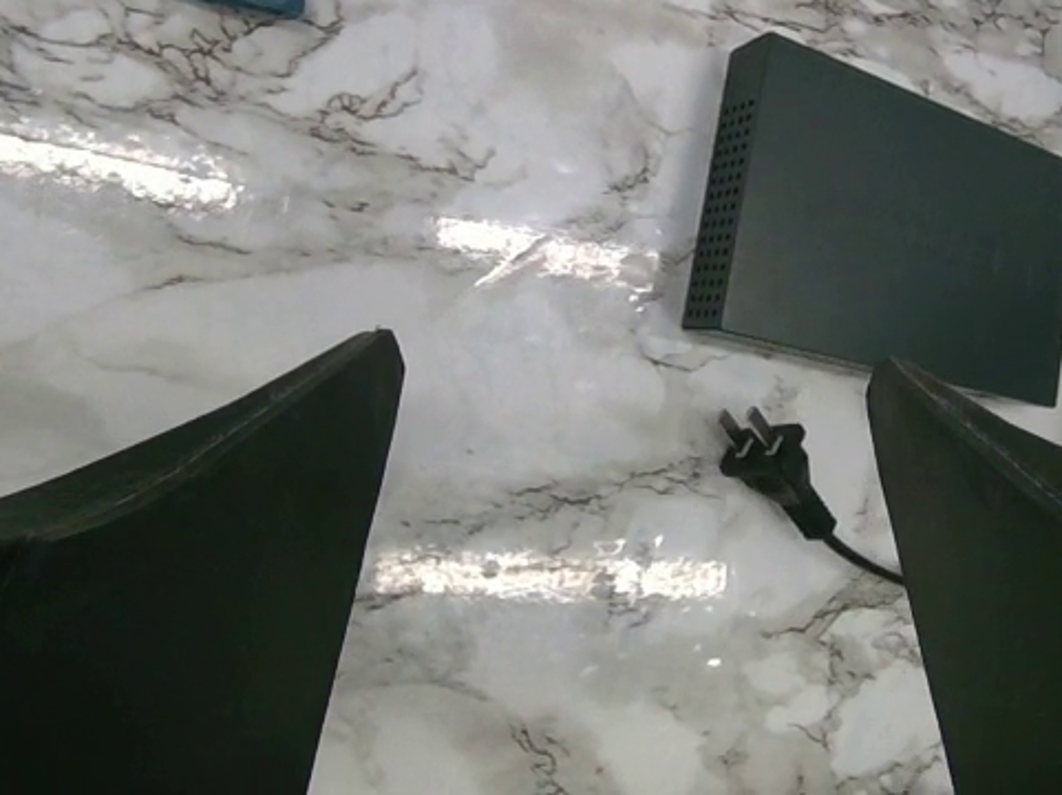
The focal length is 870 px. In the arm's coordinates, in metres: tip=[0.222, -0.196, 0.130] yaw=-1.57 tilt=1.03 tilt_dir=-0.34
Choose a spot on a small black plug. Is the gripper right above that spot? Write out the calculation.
Small black plug: at (767, 458)
Where the gripper would land: (445, 365)
Gap right in the picture ≈ 0.103 m
Gap up in the picture ≈ -0.032 m
Picture right, in the arm's axes = (cos(yaw), sin(yaw)) = (cos(-1.57), sin(-1.57)) = (0.001, -1.000)
Picture up, in the arm's axes = (-sin(yaw), cos(yaw)) = (1.000, 0.001)
Move = gap right * picture right + gap up * picture up = 0.103 * (0.001, -1.000) + (-0.032) * (1.000, 0.001) = (-0.032, -0.103) m
New position = tip + move = (0.222, -0.196) + (-0.032, -0.103) = (0.190, -0.299) m
Distance to move = sqrt((-0.032)^2 + (-0.103)^2) = 0.108 m
Lined up (within 0.02 m)? 0.108 >= 0.02, so no
